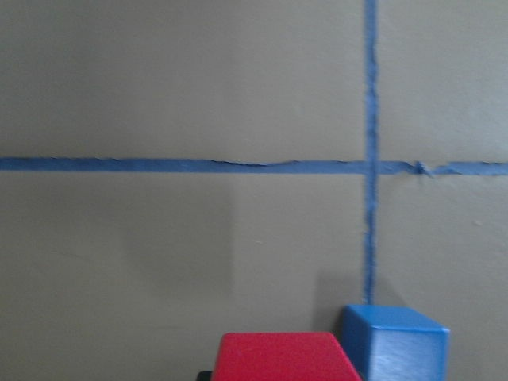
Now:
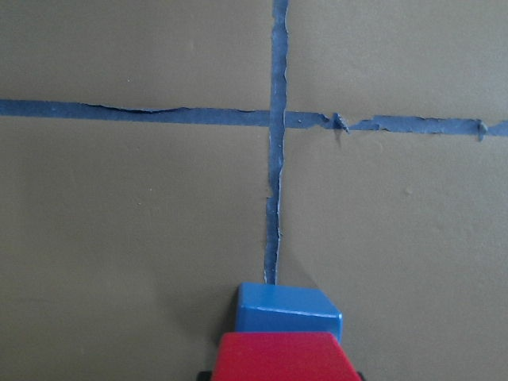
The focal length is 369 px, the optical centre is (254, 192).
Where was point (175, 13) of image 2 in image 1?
[283, 81]
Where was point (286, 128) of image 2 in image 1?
[378, 174]
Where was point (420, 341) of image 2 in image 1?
[489, 345]
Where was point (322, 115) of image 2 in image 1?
[407, 163]
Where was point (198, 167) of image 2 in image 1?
[307, 210]
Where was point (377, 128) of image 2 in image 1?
[450, 172]
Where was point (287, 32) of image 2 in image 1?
[376, 95]
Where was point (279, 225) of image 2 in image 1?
[374, 255]
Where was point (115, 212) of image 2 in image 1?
[240, 249]
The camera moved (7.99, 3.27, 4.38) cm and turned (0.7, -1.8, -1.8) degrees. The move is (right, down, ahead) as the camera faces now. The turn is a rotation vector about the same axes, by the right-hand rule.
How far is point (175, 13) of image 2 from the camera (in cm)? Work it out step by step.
In image 1: (283, 81)
Lens distortion: small
Without the rotation = (283, 81) rotated by (-0.7, 1.8, 1.8) degrees = (298, 87)
Disparity in x = 298 − 175 = 123 px
Pixels from centre = 298 − 254 = 44 px
Depth = (focal length × move right − pixels from centre × move ahead) ÷ disparity = (369 × 7.99 − 44 × 4.38) ÷ 123 = (2948.31 − 192.72) ÷ 123 = 2755.59 ÷ 123 = 22.4 cm
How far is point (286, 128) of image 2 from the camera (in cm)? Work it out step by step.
In image 1: (378, 174)
Lens distortion: small
Without the rotation = (378, 174) rotated by (-0.7, 1.8, 1.8) degrees = (391, 182)
Disparity in x = 391 − 286 = 105 px
Pixels from centre = 391 − 254 = 137 px
Depth = (focal length × move right − pixels from centre × move ahead) ÷ disparity = (369 × 7.99 − 137 × 4.38) ÷ 105 = (2948.31 − 600.06) ÷ 105 = 2348.25 ÷ 105 = 22.4 cm
